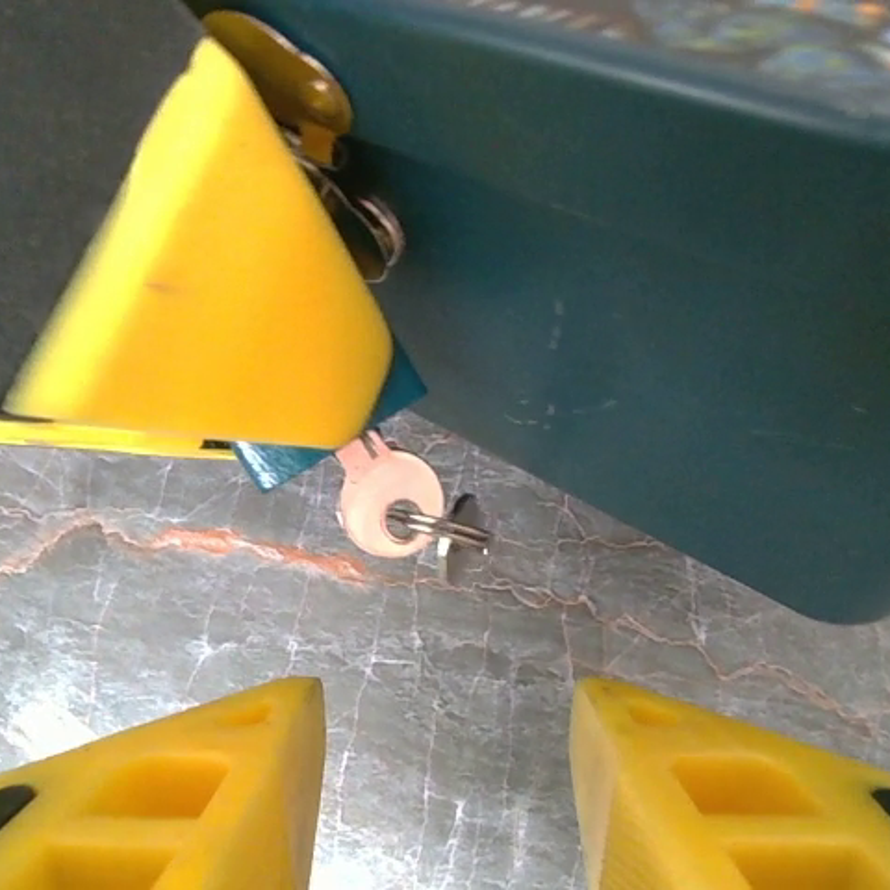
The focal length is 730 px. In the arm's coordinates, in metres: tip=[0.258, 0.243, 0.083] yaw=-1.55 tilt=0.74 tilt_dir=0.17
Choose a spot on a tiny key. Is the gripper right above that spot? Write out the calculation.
Tiny key: at (397, 507)
Going straight down, the gripper lands at: (492, 685)
Offset right in the image ≈ -0.005 m
Offset up in the image ≈ 0.025 m
Image right, in the arm's axes = (cos(yaw), sin(yaw)) = (cos(-1.55), sin(-1.55)) = (0.021, -1.000)
Image up, in the arm's axes = (-sin(yaw), cos(yaw)) = (1.000, 0.021)
Move = offset right * image right + offset up * image up = -0.005 * (0.021, -1.000) + 0.025 * (1.000, 0.021) = (0.025, 0.006) m
Target = tip + move = (0.258, 0.243) + (0.025, 0.006) = (0.283, 0.249) m
Length of the move = sqrt(0.025^2 + 0.006^2) = 0.026 m
Lined up (within 0.02 m)? 0.026 >= 0.02, so no
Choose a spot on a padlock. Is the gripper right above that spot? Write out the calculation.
Padlock: at (297, 80)
Going straight down, the gripper lands at: (492, 685)
Offset right in the image ≈ -0.011 m
Offset up in the image ≈ 0.065 m
Image right, in the arm's axes = (cos(yaw), sin(yaw)) = (cos(-1.55), sin(-1.55)) = (0.021, -1.000)
Image up, in the arm's axes = (-sin(yaw), cos(yaw)) = (1.000, 0.021)
Move = offset right * image right + offset up * image up = -0.011 * (0.021, -1.000) + 0.065 * (1.000, 0.021) = (0.065, 0.012) m
Target = tip + move = (0.258, 0.243) + (0.065, 0.012) = (0.323, 0.255) m
Length of the move = sqrt(0.065^2 + 0.012^2) = 0.066 m
Lined up (within 0.02 m)? 0.066 >= 0.02, so no
